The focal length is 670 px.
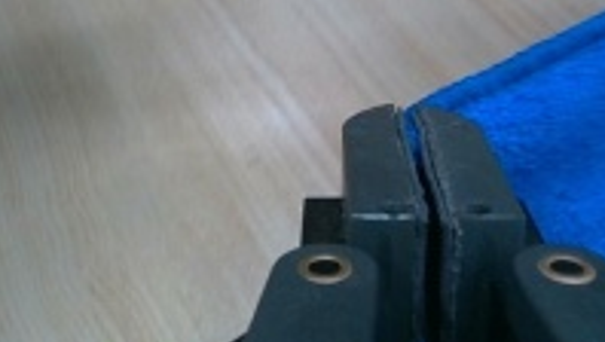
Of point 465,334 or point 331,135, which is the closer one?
point 465,334

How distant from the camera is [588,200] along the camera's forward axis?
166 millimetres

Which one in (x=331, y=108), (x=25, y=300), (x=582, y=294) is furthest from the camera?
(x=331, y=108)

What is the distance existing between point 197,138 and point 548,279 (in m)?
0.126

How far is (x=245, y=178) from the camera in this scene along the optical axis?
173mm

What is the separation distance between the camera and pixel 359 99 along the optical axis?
18.4 cm

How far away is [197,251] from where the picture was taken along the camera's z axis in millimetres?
164

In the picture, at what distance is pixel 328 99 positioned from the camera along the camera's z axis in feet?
0.606

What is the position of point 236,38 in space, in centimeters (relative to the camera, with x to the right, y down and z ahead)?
(-1.9, -4.0, 19.7)

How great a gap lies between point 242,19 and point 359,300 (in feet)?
0.488

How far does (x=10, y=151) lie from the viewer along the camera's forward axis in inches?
7.11

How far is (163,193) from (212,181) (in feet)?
0.041

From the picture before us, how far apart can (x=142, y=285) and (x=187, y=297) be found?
0.45 inches

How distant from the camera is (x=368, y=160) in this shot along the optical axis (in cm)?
9.0

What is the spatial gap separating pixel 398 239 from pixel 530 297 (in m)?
0.017

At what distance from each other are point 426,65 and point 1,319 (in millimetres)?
126

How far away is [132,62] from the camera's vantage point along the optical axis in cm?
19.4

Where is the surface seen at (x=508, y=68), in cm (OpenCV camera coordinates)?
(5.9, -2.9, 18.5)

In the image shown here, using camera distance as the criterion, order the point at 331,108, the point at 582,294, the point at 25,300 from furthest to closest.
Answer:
the point at 331,108 → the point at 25,300 → the point at 582,294

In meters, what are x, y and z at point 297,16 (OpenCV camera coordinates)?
(-0.001, -0.047, 0.200)

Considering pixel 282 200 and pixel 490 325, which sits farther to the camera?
pixel 282 200

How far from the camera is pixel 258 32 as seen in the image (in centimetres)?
19.8
